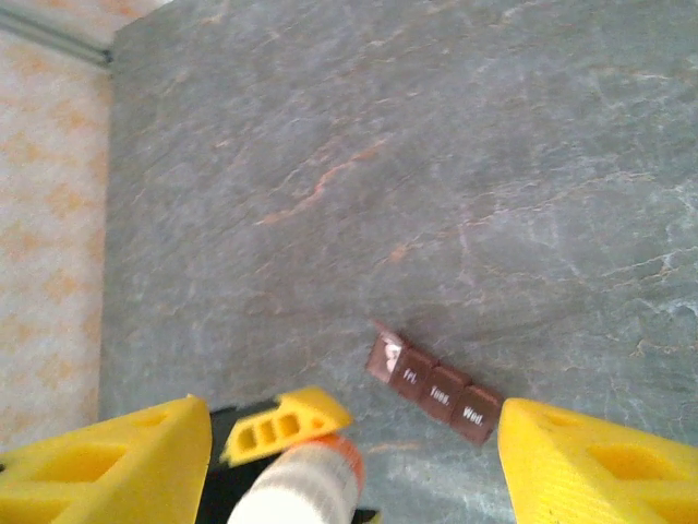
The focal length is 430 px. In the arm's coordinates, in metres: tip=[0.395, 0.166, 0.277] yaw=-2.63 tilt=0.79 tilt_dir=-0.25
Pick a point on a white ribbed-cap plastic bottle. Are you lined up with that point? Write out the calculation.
White ribbed-cap plastic bottle: pixel (311, 485)
Where the gripper would land if lowered straight down: (566, 325)
Offset right in the picture ≈ -0.055 m
Offset up in the picture ≈ -0.047 m
Picture right, in the arm's axes = (cos(yaw), sin(yaw)) = (cos(-2.63), sin(-2.63)) = (-0.872, -0.490)
Picture up, in the arm's axes = (-sin(yaw), cos(yaw)) = (0.490, -0.872)
Move = offset right × picture right + offset up × picture up = -0.055 × (-0.872, -0.490) + (-0.047) × (0.490, -0.872) = (0.025, 0.068) m
Target = tip + move = (0.395, 0.166) + (0.025, 0.068) = (0.420, 0.234) m
Distance to move = √(0.025² + 0.068²) = 0.072 m
Lined up (within 0.02 m)? 0.072 ≥ 0.02, so no
